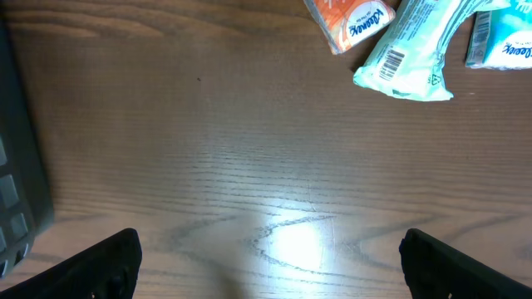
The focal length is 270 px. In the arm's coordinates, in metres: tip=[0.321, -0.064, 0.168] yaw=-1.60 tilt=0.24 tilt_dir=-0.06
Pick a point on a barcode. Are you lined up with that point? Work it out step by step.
Barcode: pixel (394, 56)
Where the gripper would land: (266, 145)
Error right in the picture ≈ 0.103 m
Error up in the picture ≈ 0.082 m
Picture right, in the arm's axes = (cos(yaw), sin(yaw)) = (cos(-1.60), sin(-1.60)) = (-0.029, -1.000)
Picture up, in the arm's axes = (-sin(yaw), cos(yaw)) = (1.000, -0.029)
Move = error right × picture right + error up × picture up = 0.103 × (-0.029, -1.000) + 0.082 × (1.000, -0.029) = (0.079, -0.105) m
New position = tip + move = (0.321, -0.064) + (0.079, -0.105) = (0.400, -0.169) m
Length of the move = √(0.079² + (-0.105)²) = 0.131 m
Lined up (within 0.02 m)? 0.131 ≥ 0.02, so no
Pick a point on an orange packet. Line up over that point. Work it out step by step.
Orange packet: pixel (350, 19)
Where the gripper would land: (266, 145)
Error right in the picture ≈ 0.064 m
Error up in the picture ≈ 0.109 m
Picture right, in the arm's axes = (cos(yaw), sin(yaw)) = (cos(-1.60), sin(-1.60)) = (-0.029, -1.000)
Picture up, in the arm's axes = (-sin(yaw), cos(yaw)) = (1.000, -0.029)
Move = error right × picture right + error up × picture up = 0.064 × (-0.029, -1.000) + 0.109 × (1.000, -0.029) = (0.107, -0.067) m
New position = tip + move = (0.321, -0.064) + (0.107, -0.067) = (0.428, -0.131) m
Length of the move = √(0.107² + (-0.067)²) = 0.126 m
Lined up before moving (within 0.02 m)? 0.126 ≥ 0.02, so no
